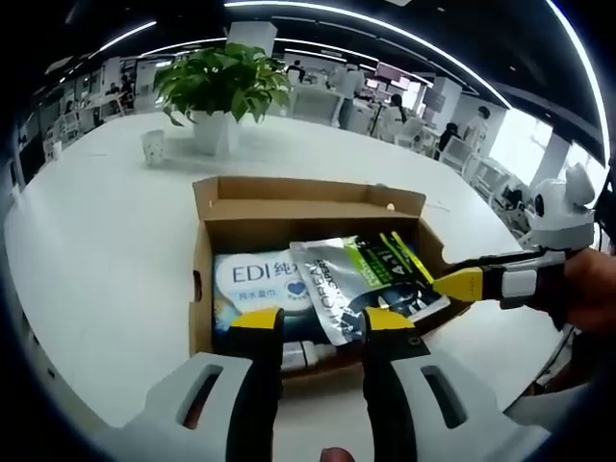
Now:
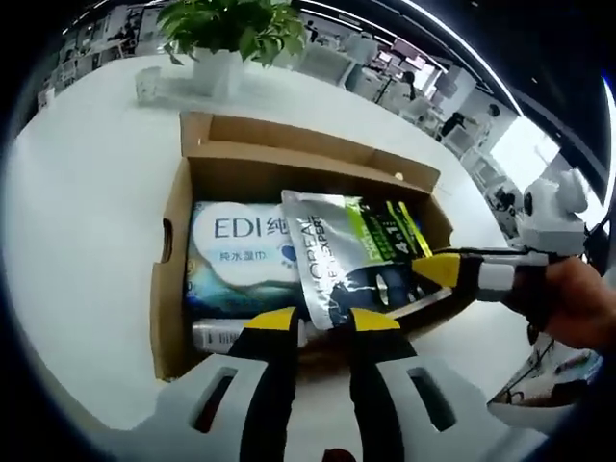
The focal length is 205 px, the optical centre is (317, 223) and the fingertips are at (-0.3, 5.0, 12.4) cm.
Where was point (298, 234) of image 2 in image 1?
[308, 275]
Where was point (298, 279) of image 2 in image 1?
[310, 309]
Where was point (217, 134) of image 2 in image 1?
[224, 193]
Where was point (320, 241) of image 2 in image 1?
[327, 278]
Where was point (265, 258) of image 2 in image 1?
[275, 294]
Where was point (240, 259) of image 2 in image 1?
[255, 297]
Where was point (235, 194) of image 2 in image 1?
[246, 246]
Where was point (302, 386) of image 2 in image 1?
[324, 398]
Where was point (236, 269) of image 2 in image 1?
[253, 305]
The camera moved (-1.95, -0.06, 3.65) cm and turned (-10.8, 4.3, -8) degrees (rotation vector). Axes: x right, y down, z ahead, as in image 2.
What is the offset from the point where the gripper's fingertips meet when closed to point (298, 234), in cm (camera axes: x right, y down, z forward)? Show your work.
In image 1: (308, 275)
Lens distortion: small
Corrected for the turn = (308, 275) rotated by (10.8, -4.3, 8) degrees = (289, 233)
Disparity in x = 289 − 298 = -9 px, too small to triangulate
Estimated depth ≈ 15.8 cm
Right of the camera = (x − centre x) × depth ÷ focal length = (298 − 317) × 15.8 ÷ 205 = -1.5 cm
Down from the camera = (y − centre y) × depth ÷ focal length = (234 − 223) × 15.8 ÷ 205 = 0.8 cm
Offset = (right, down, depth) − fingertips = (-1.5, 0.8, 15.8) − (-0.3, 5.0, 12.4) = (-1.2, -4.2, 3.4) cm
Would closing now pinch that exact spot? no
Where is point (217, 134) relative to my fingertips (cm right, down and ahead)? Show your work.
In image 1: (224, 193)
Lens distortion: too large to triangulate
Estimated depth ≈ 25.2 cm
Right of the camera ≈ -14.6 cm
Down from the camera ≈ -13.0 cm
Offset = (right, down, depth) − fingertips = (-14.6, -13.0, 25.2) − (-0.3, 5.0, 12.4) = (-14.3, -18.0, 12.8) cm
Would closing now pinch that exact spot? no
